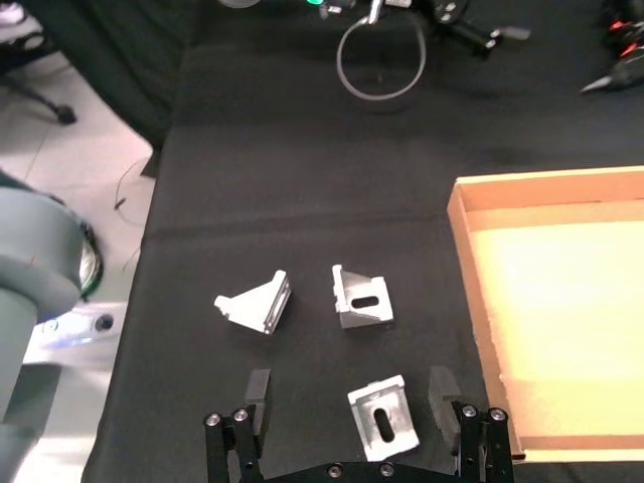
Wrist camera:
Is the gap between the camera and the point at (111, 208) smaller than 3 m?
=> yep
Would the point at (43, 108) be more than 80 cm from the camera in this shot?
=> yep
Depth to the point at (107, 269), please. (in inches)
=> 46.2 in
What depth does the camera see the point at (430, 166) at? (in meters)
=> 0.370 m
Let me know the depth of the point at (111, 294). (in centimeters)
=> 113.2 cm
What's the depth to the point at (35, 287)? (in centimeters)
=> 37.1 cm
